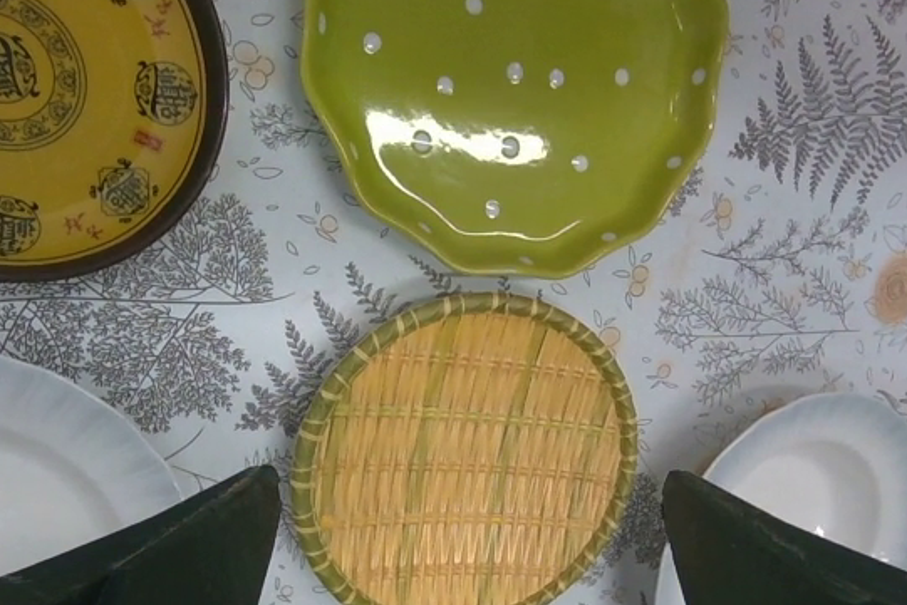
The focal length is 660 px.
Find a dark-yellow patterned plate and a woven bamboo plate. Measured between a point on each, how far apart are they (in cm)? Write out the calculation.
Dark-yellow patterned plate: at (89, 99), depth ≈ 24.1 cm
Woven bamboo plate: at (468, 443), depth ≈ 33.0 cm
Difference in the image plane ≈ 19.2 cm
Depth difference = 33.0 − 24.1 = 8.9 cm
Distance = √(difference in the image plane² + depth difference²) = √(19.2² + 8.9²) = 21.2 cm
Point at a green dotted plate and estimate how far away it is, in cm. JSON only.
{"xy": [520, 129], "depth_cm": 29.5}
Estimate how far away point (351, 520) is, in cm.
31.2
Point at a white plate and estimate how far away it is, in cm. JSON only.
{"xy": [56, 471], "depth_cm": 26.4}
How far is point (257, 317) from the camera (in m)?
0.287
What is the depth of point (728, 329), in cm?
37.9
